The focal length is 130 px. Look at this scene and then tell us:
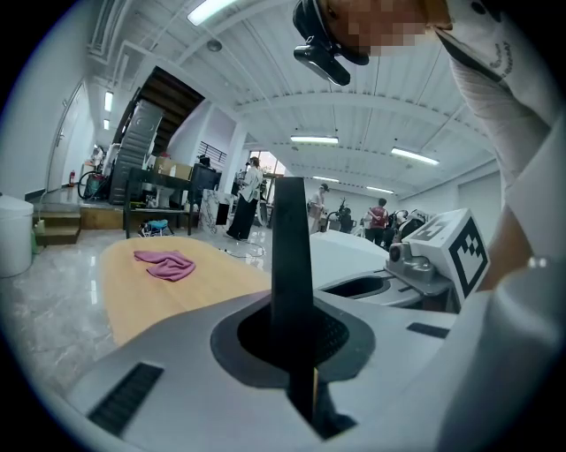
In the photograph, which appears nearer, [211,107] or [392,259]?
[392,259]

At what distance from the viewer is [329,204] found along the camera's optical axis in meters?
4.858

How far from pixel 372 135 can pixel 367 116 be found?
655 millimetres

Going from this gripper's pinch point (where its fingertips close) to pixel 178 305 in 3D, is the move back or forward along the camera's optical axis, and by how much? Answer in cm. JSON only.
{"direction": "forward", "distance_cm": 12.5}

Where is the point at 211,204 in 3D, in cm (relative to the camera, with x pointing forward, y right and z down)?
(227.6, -136.5, -35.2)

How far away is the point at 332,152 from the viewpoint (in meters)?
3.681

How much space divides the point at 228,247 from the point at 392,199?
5.835 metres

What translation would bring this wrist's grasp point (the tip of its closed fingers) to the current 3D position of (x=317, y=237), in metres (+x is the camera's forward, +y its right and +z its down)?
(1.004, 0.265, 0.064)

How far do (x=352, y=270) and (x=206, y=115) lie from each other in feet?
11.588

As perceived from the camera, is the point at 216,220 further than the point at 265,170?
No

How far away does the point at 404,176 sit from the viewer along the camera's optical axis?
3481 millimetres

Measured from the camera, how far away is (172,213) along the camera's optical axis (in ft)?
5.224

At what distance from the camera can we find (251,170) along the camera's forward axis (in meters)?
2.294

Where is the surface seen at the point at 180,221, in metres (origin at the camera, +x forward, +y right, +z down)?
(2.107, -1.941, -0.040)

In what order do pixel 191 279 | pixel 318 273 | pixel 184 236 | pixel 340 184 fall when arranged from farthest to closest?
pixel 340 184, pixel 184 236, pixel 318 273, pixel 191 279

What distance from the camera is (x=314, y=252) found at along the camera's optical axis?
1.051 meters

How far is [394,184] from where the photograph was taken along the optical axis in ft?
13.206

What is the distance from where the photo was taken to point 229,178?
9.324 ft

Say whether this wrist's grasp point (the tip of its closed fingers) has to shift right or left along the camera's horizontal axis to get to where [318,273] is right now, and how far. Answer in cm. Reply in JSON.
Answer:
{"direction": "right", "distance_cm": 25.9}

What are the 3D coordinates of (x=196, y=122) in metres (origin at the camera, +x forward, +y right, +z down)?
(2.145, -1.912, -2.181)

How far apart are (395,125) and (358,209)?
3223 mm

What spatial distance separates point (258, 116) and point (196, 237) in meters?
3.079

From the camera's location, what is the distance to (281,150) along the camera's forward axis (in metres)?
4.399

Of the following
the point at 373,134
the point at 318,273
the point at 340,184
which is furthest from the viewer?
the point at 340,184

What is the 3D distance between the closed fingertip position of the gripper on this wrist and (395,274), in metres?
0.117

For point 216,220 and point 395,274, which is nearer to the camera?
point 395,274

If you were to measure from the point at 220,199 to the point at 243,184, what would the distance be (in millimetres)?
516
